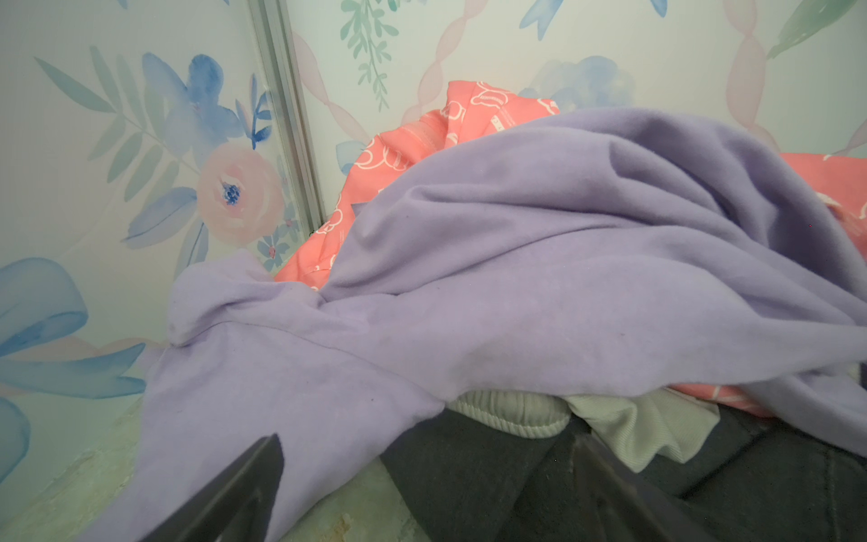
Q1. how far ahead along the gripper direction is the dark grey garment at (769, 486)
Use a full sentence.
A1. In the pointing direction, the distance still to close between the jaws and the dark grey garment at (769, 486) is 1.3 inches.

Q2. how should u move the fingers to reach the plain lilac garment at (603, 251) (side, height, depth)
Use a full sentence.
A2. To touch the plain lilac garment at (603, 251), the robot must shift its gripper 3.3 inches right, 1.4 inches up and 2.6 inches forward.

Q3. What left-right shift would put the TCP in line with the dark grey garment at (769, 486)? Use a full sentence.
A3. With respect to the gripper tips, the lateral displacement of the dark grey garment at (769, 486) is 7.1 inches right.

Q4. In the wrist-mounted camera's picture, how far above or below the tool's aim does the dark grey garment at (769, 486) appear? Use a full sentence.
A4. The vertical component of the dark grey garment at (769, 486)'s offset from the gripper axis, in the wrist image, is 3.0 inches down.

